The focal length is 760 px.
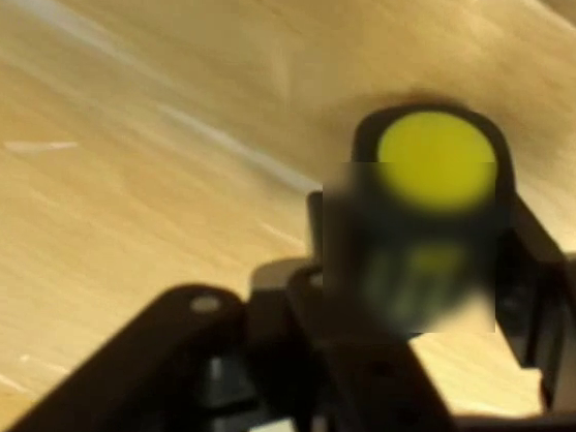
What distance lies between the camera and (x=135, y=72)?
0.531 feet

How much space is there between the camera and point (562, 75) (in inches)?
5.86

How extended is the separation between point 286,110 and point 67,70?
48mm

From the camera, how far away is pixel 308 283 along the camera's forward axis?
129 mm

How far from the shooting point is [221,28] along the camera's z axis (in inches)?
5.96

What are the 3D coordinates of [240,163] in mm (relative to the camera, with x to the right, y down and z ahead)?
(-11, -12, 177)

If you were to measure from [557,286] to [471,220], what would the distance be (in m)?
0.021

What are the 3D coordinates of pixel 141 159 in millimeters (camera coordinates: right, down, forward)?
(-35, -13, 180)

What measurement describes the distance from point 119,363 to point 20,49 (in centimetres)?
8.6

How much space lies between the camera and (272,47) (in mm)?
153

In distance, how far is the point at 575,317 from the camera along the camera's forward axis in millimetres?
114

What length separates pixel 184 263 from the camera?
0.679 ft

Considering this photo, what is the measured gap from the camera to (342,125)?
0.165m

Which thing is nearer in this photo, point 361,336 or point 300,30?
point 361,336

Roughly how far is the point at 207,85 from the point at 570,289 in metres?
0.085

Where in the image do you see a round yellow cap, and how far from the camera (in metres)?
(437,158), 0.148 metres

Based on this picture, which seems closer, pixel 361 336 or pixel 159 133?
pixel 361 336

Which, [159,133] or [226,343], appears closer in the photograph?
[226,343]
